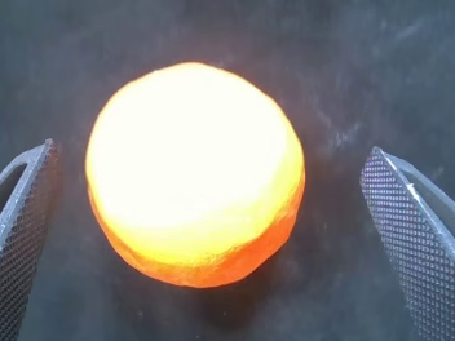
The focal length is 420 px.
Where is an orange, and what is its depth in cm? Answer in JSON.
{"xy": [195, 171], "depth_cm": 11.3}
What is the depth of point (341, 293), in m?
0.161
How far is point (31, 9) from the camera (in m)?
0.217
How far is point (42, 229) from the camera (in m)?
0.111
